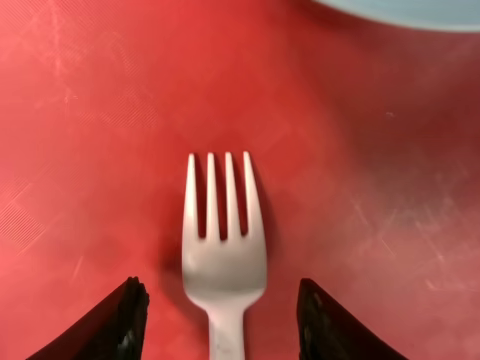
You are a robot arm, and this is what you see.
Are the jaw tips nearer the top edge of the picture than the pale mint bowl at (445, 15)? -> no
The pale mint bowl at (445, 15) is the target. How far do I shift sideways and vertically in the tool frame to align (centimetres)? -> right by 5.7 cm, then up by 7.4 cm
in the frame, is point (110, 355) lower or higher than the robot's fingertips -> lower
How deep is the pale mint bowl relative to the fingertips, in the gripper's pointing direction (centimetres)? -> 2.0 cm
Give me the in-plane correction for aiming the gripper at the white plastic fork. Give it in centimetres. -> right by 0.1 cm, then up by 0.5 cm
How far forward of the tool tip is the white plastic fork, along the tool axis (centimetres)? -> 0.8 cm
